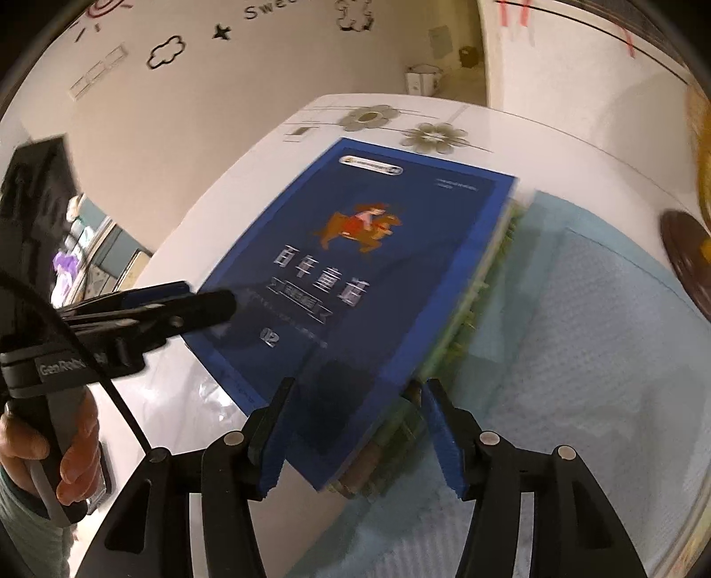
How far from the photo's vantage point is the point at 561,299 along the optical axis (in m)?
0.139

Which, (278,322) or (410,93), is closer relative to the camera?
(278,322)

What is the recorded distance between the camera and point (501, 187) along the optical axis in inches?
5.89

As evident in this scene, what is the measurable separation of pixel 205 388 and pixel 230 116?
48.06 inches

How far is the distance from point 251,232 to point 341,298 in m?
0.101

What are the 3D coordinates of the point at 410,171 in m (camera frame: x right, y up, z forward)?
(0.037, 0.104, 0.175)

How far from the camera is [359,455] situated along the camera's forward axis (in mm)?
120

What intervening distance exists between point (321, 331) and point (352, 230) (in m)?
0.066

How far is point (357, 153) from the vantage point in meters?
0.200

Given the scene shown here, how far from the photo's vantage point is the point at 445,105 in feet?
0.919

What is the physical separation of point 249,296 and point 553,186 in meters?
0.270

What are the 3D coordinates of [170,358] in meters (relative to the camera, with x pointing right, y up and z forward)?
(-0.177, -0.040, 0.213)

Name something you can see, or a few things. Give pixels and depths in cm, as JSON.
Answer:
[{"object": "dark blue book", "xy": [356, 267], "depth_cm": 15.2}, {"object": "light blue mat", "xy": [578, 311], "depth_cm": 13.2}]

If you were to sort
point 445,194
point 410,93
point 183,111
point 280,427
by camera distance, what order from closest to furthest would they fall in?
point 280,427 → point 445,194 → point 183,111 → point 410,93

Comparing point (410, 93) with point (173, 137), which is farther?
point (410, 93)

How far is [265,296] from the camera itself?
0.528 feet

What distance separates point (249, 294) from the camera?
165 mm

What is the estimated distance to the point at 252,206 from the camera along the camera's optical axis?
10.76 inches
